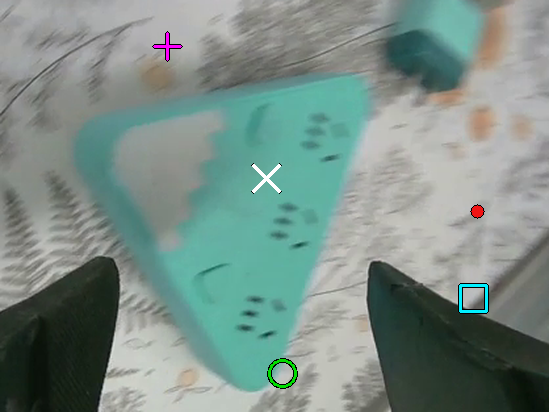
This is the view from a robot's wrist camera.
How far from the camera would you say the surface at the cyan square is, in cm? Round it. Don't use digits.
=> Thirty-four centimetres.
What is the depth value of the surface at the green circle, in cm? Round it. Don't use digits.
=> Twenty-seven centimetres.
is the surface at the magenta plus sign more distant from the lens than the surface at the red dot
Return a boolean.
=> False
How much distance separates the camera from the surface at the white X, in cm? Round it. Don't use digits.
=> Twenty-one centimetres.
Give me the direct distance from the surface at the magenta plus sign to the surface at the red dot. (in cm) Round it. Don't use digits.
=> Twenty-two centimetres.
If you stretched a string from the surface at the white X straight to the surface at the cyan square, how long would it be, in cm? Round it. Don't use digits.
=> Twenty centimetres.
